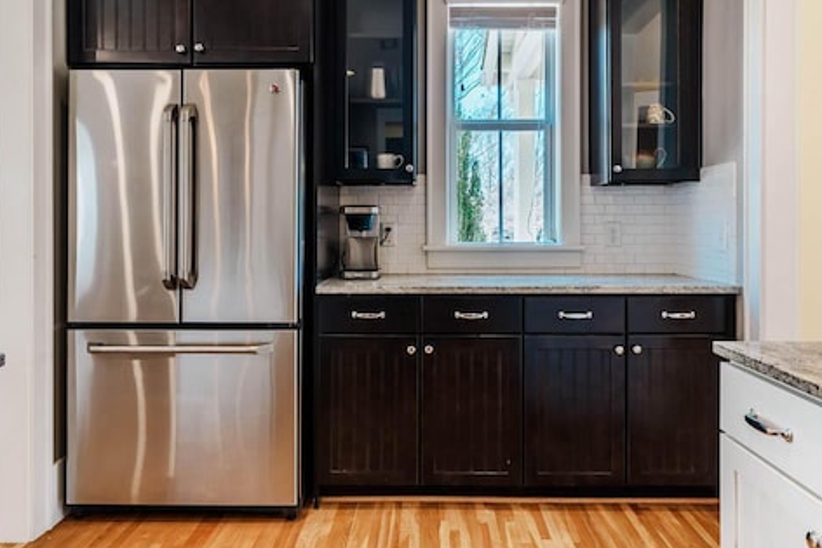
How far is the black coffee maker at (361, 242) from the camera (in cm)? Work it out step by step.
Opposite edges: (361, 205), (362, 279)
Actual span ≈ 33.9 cm
Span in pixels = √((362 − 361)² + (279 − 205)²) = 74 px
Focal length ≈ 700 px
Depth = focal length × actual span ÷ span in pixels = 700 × 33.9 ÷ 74 = 320.7 cm
